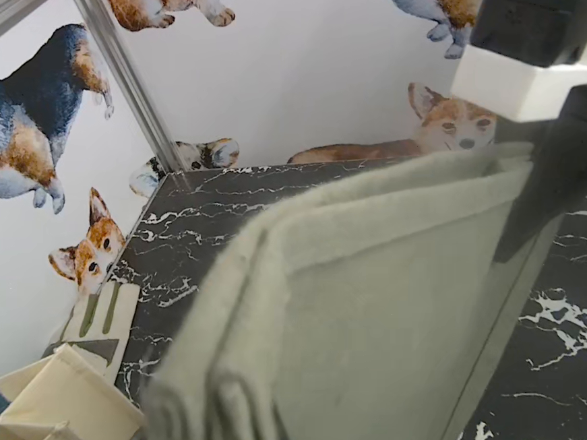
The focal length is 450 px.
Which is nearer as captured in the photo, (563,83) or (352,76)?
(563,83)

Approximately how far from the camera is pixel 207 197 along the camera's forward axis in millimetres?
815

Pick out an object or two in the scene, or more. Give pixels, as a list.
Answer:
- bag (346,306)

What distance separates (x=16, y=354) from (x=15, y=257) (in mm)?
122

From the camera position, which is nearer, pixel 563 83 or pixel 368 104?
pixel 563 83

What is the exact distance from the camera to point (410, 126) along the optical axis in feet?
2.538

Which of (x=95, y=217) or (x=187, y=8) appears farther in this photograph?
(x=95, y=217)

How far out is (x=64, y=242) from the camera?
688 millimetres

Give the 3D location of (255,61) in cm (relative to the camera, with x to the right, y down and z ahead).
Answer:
(-6.5, -25.4, 74.3)

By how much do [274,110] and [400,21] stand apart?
256 millimetres

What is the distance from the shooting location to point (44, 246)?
653 mm

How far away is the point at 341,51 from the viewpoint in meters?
0.702

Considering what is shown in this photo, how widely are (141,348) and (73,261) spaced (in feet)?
0.626

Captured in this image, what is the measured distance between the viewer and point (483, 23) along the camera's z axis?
0.581 ft

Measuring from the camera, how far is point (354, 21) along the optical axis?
2.182 ft

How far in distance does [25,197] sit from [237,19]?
417 millimetres

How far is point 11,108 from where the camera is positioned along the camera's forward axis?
58.9 cm

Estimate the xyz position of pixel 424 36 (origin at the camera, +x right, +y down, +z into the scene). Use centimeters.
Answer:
(18.9, -25.3, 66.5)
